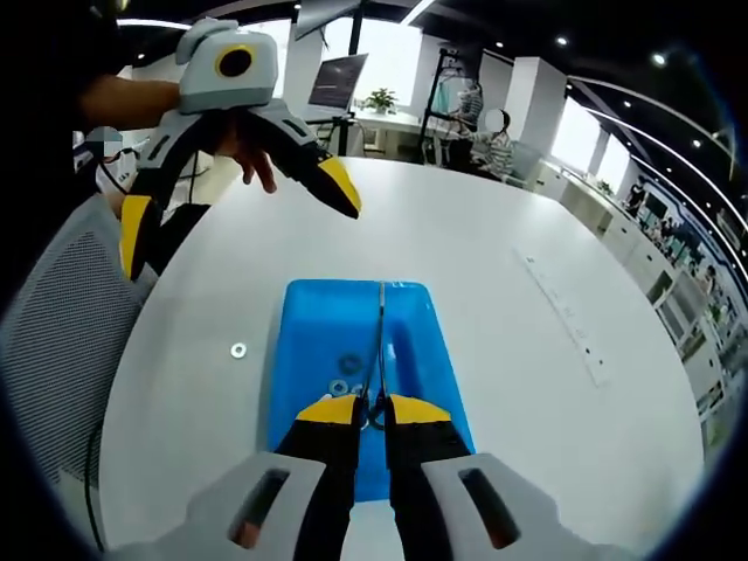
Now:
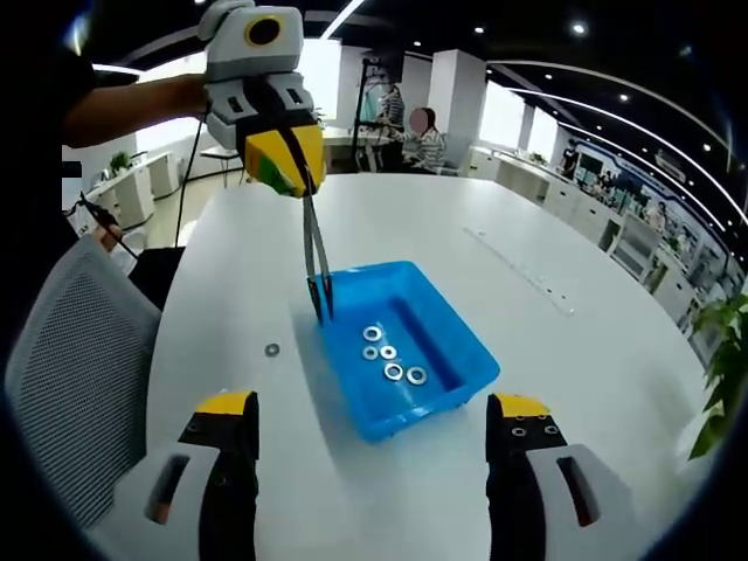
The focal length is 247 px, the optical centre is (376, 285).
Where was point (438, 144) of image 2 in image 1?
[508, 150]
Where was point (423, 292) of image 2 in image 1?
[425, 332]
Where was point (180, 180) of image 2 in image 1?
hidden
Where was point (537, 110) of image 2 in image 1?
[611, 137]
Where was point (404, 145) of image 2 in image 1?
[474, 145]
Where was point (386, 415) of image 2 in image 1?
hidden
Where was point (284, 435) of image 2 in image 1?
[218, 445]
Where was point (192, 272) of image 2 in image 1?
[198, 243]
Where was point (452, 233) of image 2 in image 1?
[497, 253]
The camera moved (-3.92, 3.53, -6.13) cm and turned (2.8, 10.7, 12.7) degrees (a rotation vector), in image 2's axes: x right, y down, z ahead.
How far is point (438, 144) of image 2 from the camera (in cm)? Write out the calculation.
Same point in image 1: (508, 150)
Lens distortion: too large to triangulate
Depth ≈ 191.6 cm
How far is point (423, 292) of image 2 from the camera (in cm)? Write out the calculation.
Same point in image 1: (425, 332)
Lens distortion: small
With the camera's turn undone = (425, 332) rotated by (-2.8, -10.7, -12.7) degrees = (389, 337)
Shift in y = 337 − 292 = 45 px
Pixels from centre = 337 − 285 = 52 px
Depth = (focal length × move down − pixels from centre × move ahead) ÷ shift = (247 × 3.53 − 52 × (-6.13)) ÷ 45 = (871.91 − (-318.76)) ÷ 45 = 1190.67 ÷ 45 = 26.5 cm
